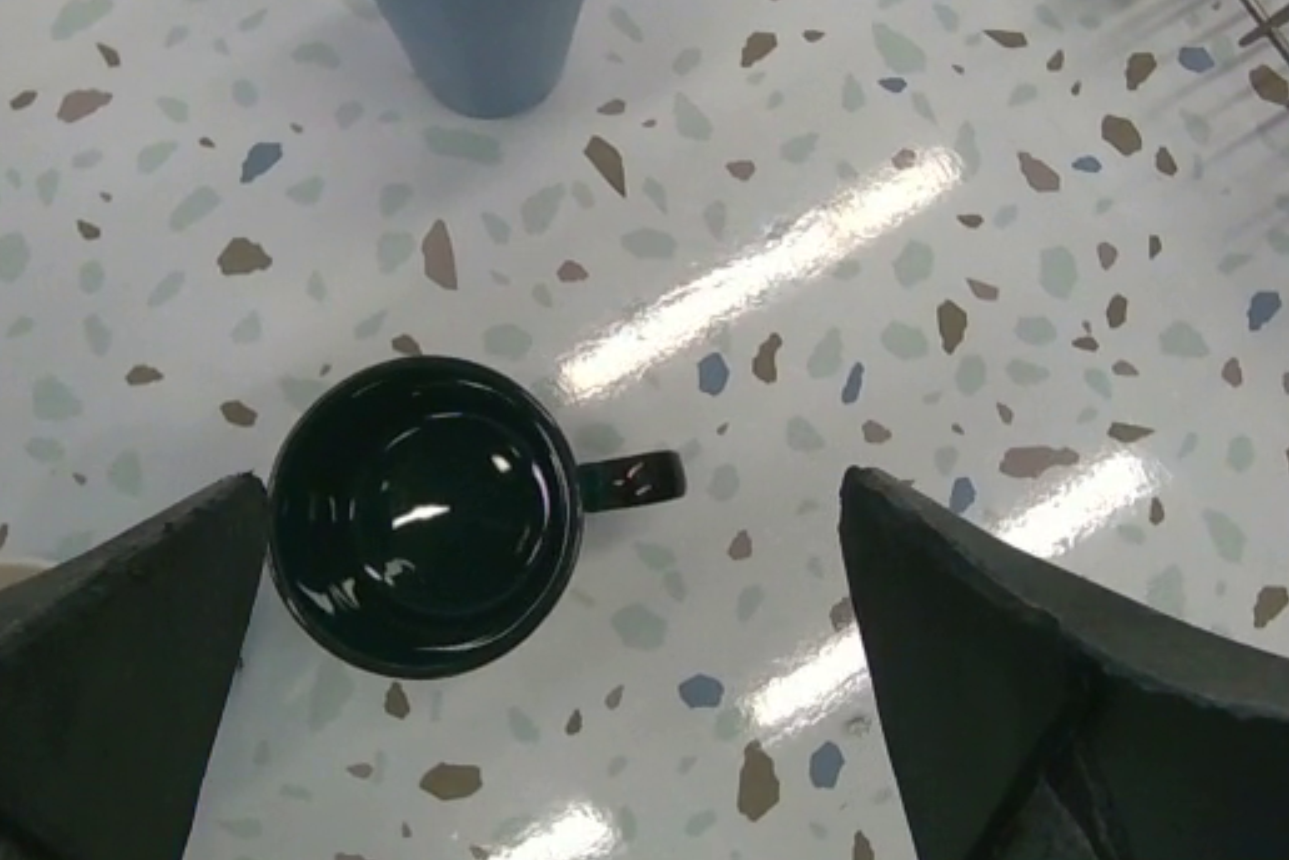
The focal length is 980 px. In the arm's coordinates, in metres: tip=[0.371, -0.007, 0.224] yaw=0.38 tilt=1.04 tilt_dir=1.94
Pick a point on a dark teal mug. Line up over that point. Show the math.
Dark teal mug: at (433, 498)
Going straight down, the gripper lands at: (565, 504)
Error right in the image: about -0.047 m
Error up in the image: about 0.003 m
Image right, in the arm's axes = (cos(yaw), sin(yaw)) = (cos(0.38), sin(0.38)) = (0.929, 0.371)
Image up, in the arm's axes = (-sin(yaw), cos(yaw)) = (-0.371, 0.929)
Move = error right * image right + error up * image up = -0.047 * (0.929, 0.371) + 0.003 * (-0.371, 0.929) = (-0.045, -0.015) m
Goal = tip + move = (0.371, -0.007) + (-0.045, -0.015) = (0.326, -0.022) m
Length of the move = sqrt((-0.045)^2 + (-0.015)^2) = 0.047 m
Lined up before the move (within 0.02 m)? 0.047 >= 0.02, so no
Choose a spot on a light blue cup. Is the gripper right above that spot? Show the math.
Light blue cup: at (483, 36)
Going straight down, the gripper lands at: (565, 504)
Error right in the image: about -0.026 m
Error up in the image: about 0.137 m
Image right, in the arm's axes = (cos(yaw), sin(yaw)) = (cos(0.38), sin(0.38)) = (0.929, 0.371)
Image up, in the arm's axes = (-sin(yaw), cos(yaw)) = (-0.371, 0.929)
Move = error right * image right + error up * image up = -0.026 * (0.929, 0.371) + 0.137 * (-0.371, 0.929) = (-0.075, 0.118) m
Goal = tip + move = (0.371, -0.007) + (-0.075, 0.118) = (0.296, 0.111) m
Length of the move = sqrt((-0.075)^2 + 0.118^2) = 0.140 m
Lined up (within 0.02 m)? 0.140 >= 0.02, so no
